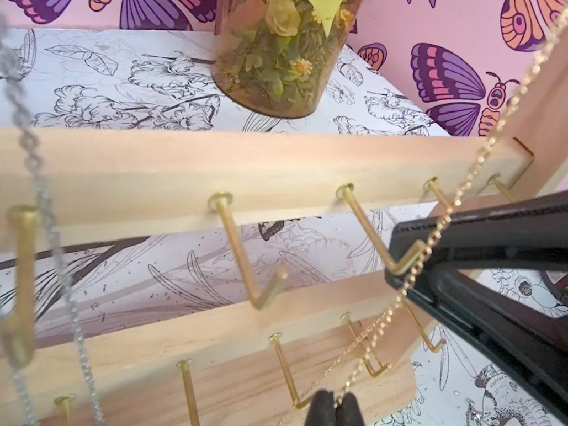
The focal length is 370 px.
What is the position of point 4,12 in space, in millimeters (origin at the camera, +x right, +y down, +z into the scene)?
(-293, -202, 438)

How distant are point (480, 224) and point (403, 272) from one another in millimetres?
25

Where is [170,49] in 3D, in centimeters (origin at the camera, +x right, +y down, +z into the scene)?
(-13.6, -19.0, 48.1)

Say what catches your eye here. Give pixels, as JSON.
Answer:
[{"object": "thin gold necklace", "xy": [459, 198]}, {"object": "silver chain", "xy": [34, 161]}]

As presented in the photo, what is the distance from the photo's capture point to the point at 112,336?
0.490 feet

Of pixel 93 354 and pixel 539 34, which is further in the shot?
pixel 539 34

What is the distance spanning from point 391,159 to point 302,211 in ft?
0.109

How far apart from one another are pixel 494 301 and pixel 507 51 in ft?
1.770

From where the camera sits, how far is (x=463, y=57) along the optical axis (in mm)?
556

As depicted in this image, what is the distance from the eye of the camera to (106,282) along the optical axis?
0.267 metres

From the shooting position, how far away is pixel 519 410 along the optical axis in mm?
279

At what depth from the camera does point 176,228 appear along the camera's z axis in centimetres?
10.5

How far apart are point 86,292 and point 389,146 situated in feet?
0.725

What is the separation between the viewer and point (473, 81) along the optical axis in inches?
21.83

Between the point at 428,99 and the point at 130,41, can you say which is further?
the point at 428,99

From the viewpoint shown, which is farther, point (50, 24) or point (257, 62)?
point (50, 24)

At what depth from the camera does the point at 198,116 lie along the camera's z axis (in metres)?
0.410

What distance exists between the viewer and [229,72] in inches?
17.10
